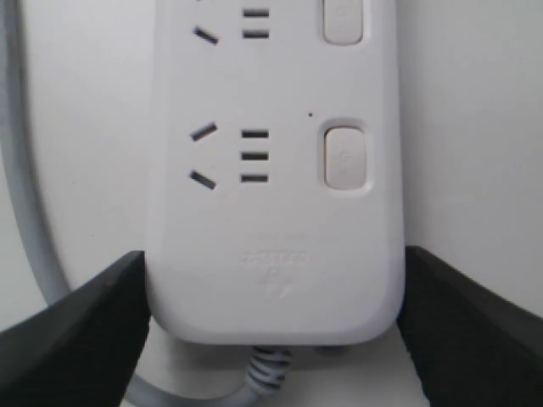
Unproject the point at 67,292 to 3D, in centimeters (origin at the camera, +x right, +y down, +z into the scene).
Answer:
(-6.5, 3.5, 13.6)

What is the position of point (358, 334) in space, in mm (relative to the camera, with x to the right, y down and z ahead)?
(23, 38, 107)

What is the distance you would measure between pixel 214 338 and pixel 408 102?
100 mm

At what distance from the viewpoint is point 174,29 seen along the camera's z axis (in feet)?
0.39

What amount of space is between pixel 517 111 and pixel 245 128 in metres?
0.10

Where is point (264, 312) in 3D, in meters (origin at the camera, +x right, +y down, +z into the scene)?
(-0.001, 0.033, 0.107)

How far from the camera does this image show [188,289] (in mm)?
108

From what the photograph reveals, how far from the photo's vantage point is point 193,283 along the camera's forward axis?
10.8cm

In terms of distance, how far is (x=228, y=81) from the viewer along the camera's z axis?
11.7 cm

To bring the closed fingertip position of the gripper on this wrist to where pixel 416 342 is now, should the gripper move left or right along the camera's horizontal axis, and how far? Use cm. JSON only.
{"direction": "right", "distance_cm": 3.1}

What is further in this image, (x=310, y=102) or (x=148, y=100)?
(x=148, y=100)

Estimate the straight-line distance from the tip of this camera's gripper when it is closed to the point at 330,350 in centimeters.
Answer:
3.1

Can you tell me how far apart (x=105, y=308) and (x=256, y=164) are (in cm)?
5.1

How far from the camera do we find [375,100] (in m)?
0.12

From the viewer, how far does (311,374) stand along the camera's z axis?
134mm

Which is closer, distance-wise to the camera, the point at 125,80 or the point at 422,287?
the point at 422,287

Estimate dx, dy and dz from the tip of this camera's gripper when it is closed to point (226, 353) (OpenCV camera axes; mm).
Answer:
(-15, 22, 14)

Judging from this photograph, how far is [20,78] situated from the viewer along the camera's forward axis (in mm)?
145

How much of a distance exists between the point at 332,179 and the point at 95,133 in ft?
0.28

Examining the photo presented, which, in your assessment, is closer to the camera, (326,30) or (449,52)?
(326,30)

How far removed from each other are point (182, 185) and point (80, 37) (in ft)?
0.25

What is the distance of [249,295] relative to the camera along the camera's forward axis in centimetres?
10.8

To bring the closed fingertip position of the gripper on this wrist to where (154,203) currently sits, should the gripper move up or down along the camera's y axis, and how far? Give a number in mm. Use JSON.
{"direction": "up", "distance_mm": 27}

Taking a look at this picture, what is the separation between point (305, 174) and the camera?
0.11 meters

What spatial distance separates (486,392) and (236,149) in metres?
0.08
